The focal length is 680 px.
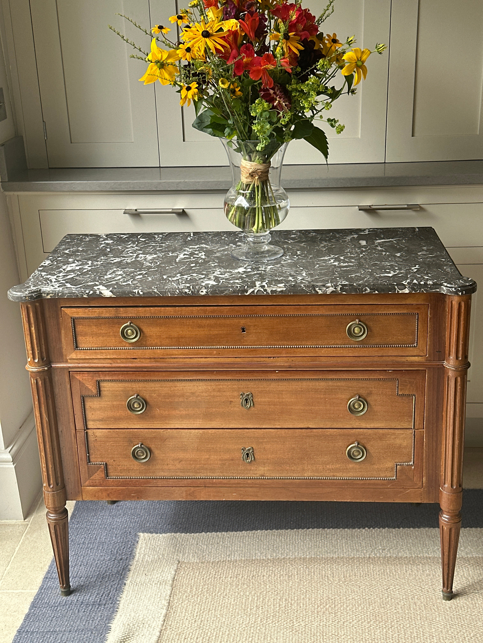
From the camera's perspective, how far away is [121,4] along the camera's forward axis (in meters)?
2.30

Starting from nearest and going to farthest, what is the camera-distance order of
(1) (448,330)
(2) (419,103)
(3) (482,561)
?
(1) (448,330) < (3) (482,561) < (2) (419,103)

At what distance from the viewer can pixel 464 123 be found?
2375 millimetres

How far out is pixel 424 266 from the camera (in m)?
1.72

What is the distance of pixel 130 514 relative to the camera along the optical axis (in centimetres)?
227

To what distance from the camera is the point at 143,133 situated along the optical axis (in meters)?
2.44

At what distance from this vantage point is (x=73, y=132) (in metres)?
2.46

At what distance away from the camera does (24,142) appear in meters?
2.47

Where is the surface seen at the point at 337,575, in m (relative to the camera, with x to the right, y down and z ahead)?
(0.27, 0.73, 1.95)

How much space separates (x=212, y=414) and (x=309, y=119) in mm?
785

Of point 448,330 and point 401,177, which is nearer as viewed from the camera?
point 448,330

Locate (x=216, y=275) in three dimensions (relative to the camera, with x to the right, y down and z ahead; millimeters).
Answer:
(-61, -115, 1709)

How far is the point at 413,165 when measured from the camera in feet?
7.82

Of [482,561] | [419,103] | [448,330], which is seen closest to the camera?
[448,330]

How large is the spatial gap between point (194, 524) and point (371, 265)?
1.03 meters

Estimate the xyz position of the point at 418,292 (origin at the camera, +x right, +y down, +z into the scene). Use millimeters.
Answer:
(421, -70, 1629)

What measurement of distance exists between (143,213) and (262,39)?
0.85m

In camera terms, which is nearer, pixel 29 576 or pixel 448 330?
pixel 448 330

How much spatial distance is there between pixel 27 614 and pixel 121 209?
4.20 feet

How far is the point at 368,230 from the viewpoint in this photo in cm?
204

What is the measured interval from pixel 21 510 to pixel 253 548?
2.59 ft

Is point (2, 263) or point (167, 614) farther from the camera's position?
point (2, 263)

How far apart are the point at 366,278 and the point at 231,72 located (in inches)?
22.8
